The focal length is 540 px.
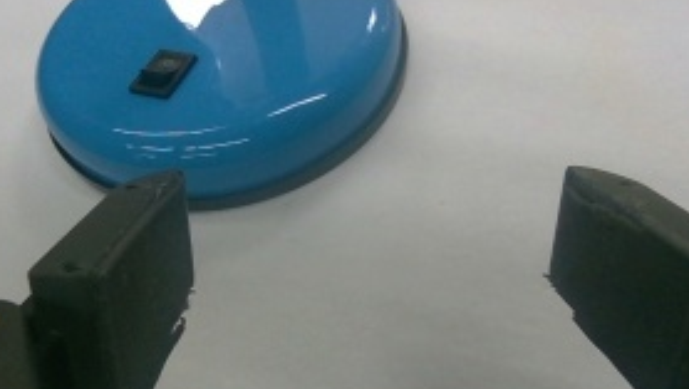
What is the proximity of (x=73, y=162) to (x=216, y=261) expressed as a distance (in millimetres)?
72

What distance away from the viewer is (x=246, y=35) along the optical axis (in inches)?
7.55

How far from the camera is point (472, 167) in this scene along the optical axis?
0.590 ft

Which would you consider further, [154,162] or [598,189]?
[154,162]

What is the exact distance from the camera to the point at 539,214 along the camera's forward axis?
0.167m

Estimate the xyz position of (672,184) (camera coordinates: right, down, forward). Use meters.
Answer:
(0.102, -0.003, 0.169)

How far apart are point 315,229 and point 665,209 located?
10.5 cm

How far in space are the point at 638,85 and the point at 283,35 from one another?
0.128m

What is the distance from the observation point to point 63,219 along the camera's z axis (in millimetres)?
182

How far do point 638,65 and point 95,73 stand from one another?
0.643 feet

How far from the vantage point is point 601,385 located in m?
0.135

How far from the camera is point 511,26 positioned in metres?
0.220

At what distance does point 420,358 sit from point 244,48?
118 mm

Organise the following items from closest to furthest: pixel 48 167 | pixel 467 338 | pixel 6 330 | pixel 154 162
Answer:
pixel 6 330, pixel 467 338, pixel 154 162, pixel 48 167

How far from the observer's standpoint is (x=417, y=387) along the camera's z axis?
13.8 centimetres

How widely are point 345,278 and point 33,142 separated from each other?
0.450ft

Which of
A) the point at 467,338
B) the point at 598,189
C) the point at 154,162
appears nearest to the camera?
the point at 598,189

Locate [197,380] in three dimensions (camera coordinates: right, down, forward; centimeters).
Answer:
(-4.0, 5.1, 14.4)

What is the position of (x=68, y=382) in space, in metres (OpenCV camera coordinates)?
(-0.037, 0.025, 0.070)

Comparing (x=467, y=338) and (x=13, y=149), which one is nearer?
(x=467, y=338)

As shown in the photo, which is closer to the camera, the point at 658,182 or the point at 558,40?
the point at 658,182

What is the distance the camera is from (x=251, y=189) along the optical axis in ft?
0.576

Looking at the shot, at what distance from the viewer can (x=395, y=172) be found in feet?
0.594
